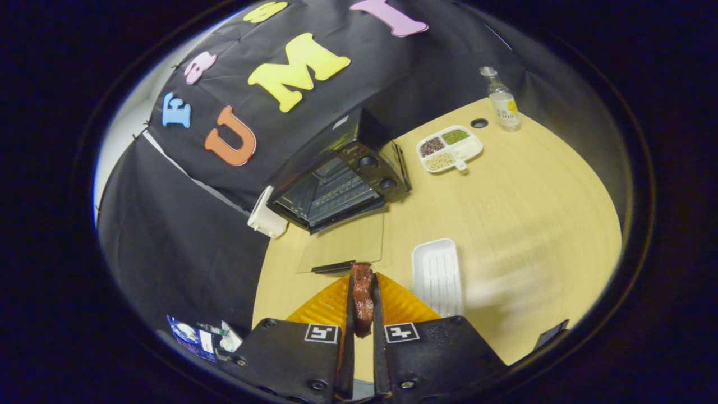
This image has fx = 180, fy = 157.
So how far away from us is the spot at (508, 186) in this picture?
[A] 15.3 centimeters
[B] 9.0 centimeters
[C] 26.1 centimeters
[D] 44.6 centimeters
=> [C]
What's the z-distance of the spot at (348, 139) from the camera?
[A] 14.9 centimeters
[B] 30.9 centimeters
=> [B]
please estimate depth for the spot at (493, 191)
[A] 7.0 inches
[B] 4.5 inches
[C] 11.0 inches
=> [C]
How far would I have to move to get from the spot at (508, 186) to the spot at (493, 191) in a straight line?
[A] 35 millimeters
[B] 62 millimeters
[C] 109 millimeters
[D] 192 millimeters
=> [A]
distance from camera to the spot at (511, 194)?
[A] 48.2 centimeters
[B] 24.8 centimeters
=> [B]
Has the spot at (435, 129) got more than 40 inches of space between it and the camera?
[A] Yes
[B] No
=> [B]
